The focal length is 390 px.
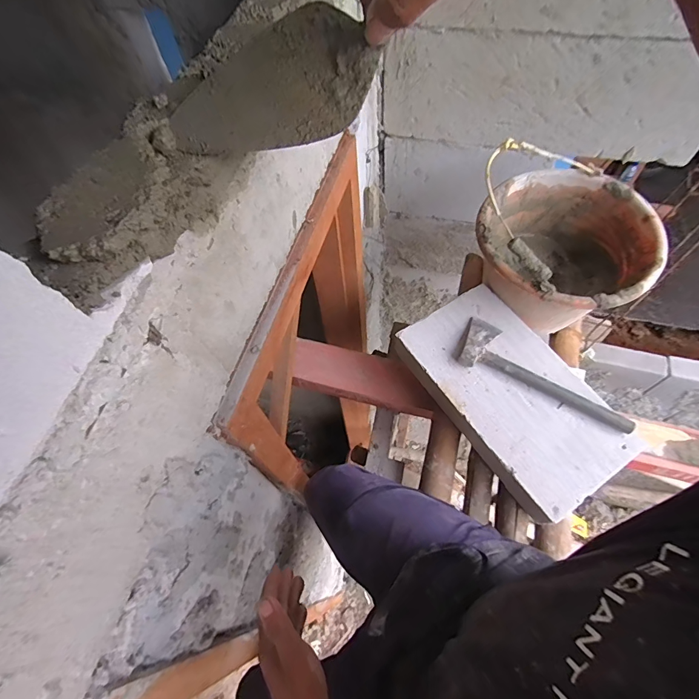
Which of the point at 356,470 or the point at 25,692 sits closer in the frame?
the point at 25,692

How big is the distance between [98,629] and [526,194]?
81.2 centimetres

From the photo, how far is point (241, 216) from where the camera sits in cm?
35.4

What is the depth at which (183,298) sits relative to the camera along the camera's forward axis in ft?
0.984

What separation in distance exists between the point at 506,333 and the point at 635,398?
3.366 feet

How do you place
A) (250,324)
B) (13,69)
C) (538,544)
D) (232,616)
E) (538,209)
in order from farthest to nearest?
(13,69)
(538,209)
(538,544)
(232,616)
(250,324)

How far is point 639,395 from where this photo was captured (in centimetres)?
133.6

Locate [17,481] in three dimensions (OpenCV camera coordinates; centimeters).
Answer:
(-17.0, 6.7, 19.8)

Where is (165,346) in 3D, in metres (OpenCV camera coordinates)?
(-0.136, -0.002, 0.287)

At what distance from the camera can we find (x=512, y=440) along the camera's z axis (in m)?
0.606

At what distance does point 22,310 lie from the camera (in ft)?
0.595

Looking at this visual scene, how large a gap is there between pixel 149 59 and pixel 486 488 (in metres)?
1.127

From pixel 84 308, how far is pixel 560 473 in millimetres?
627

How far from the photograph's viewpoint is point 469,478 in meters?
0.688

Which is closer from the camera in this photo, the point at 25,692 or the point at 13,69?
the point at 25,692

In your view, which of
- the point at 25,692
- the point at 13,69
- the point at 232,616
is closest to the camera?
the point at 25,692

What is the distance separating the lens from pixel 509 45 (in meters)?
0.664

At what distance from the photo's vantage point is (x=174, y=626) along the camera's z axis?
1.242 ft

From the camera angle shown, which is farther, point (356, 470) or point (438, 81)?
point (438, 81)

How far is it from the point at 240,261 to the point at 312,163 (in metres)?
0.192

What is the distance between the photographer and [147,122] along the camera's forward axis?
0.293 metres

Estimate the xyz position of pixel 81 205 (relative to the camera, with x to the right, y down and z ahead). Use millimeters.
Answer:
(-175, -94, 253)

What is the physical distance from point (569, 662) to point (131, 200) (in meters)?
0.387
